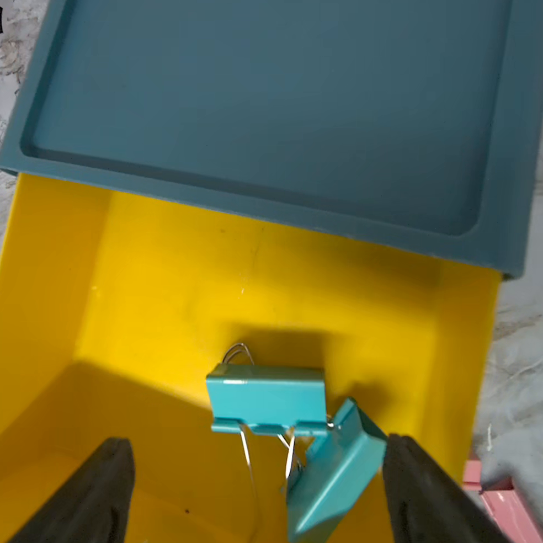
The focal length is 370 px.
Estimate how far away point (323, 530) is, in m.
0.147
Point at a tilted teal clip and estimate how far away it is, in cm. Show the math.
Pixel: (334, 478)
Opposite edges: (288, 537), (371, 420)
Apparent size = √((371 - 288)² + (537 - 420)²) = 143 px
Actual size ≈ 5.5 cm
Distance = focal length × actual size / apparent size = 370 × 5.5 / 143 = 14.2 cm
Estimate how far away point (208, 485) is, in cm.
18.0
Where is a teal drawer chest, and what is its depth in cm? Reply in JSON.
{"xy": [271, 58], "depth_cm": 12.6}
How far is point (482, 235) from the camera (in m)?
0.097
